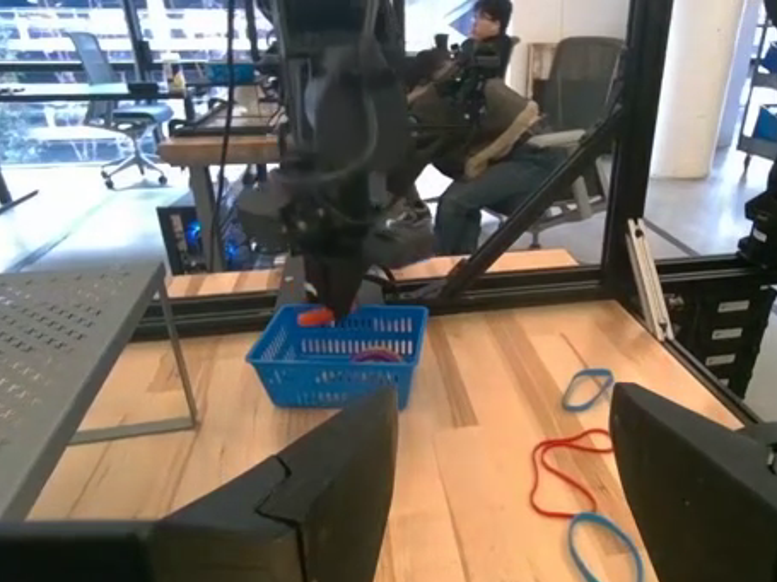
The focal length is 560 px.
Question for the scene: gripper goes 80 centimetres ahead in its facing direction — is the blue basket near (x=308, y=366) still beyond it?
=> no
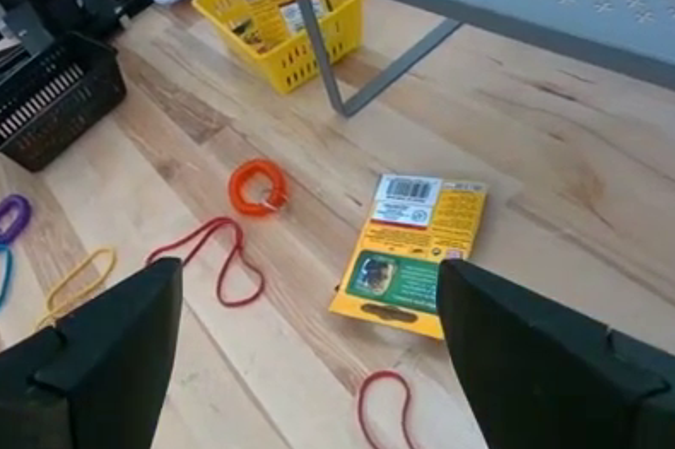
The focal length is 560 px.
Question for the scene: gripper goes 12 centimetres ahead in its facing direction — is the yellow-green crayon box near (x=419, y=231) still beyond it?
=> yes
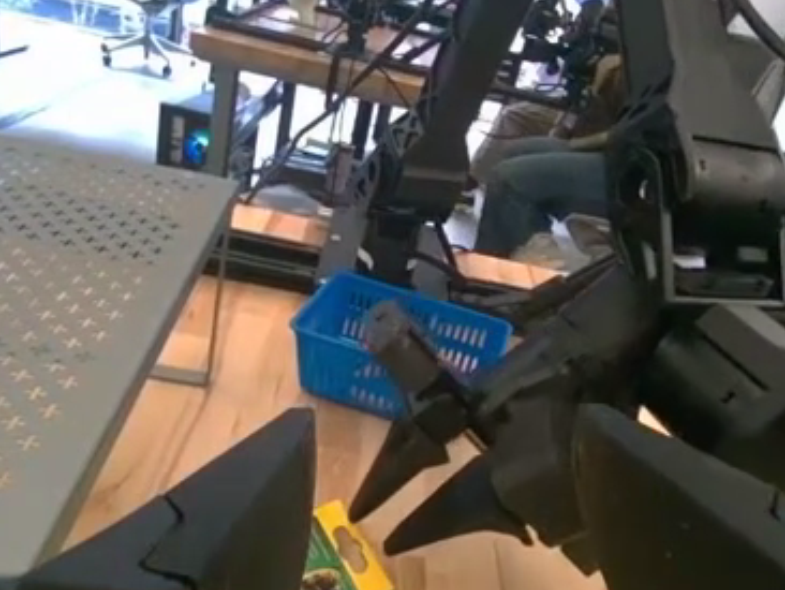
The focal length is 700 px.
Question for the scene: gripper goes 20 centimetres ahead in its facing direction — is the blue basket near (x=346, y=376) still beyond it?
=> yes
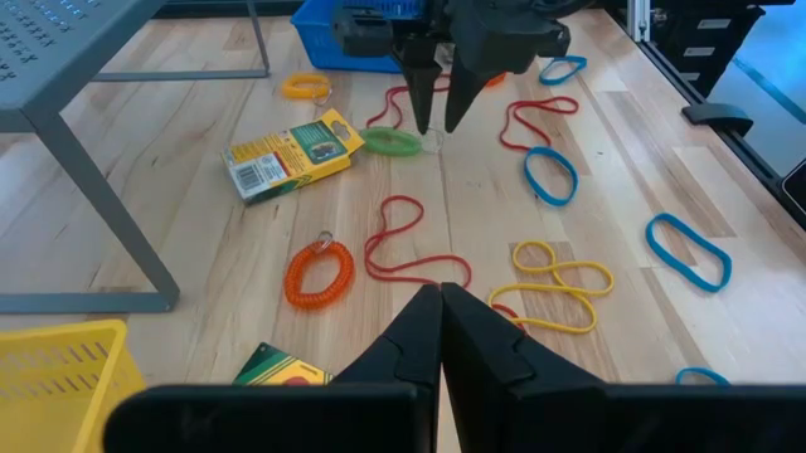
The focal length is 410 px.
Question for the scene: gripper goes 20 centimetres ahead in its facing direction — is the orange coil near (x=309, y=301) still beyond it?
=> no
